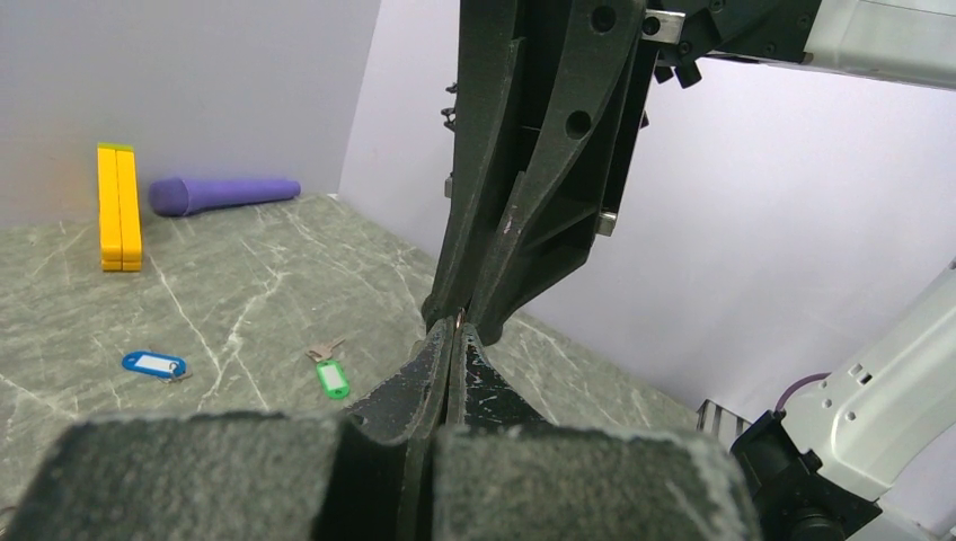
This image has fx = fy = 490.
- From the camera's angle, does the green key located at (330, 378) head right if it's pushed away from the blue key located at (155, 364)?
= yes
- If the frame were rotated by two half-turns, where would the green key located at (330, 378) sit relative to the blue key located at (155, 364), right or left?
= right
